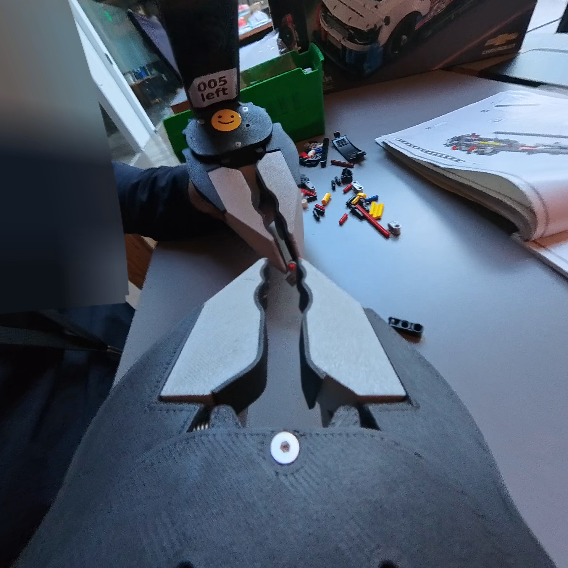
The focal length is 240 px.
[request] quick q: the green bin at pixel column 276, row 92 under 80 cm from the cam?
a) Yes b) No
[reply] a
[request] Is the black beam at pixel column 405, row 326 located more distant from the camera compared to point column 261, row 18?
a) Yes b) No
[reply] b
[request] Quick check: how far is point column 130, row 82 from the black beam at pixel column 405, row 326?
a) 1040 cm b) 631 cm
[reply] b
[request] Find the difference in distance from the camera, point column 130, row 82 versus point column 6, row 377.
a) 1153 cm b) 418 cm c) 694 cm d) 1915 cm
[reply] b
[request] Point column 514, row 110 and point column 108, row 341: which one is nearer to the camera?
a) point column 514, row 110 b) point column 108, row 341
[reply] b
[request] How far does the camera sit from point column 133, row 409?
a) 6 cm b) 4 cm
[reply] a
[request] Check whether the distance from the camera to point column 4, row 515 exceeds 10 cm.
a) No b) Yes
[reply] b
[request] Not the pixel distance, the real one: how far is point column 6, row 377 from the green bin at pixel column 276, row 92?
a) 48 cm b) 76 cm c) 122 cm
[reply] a
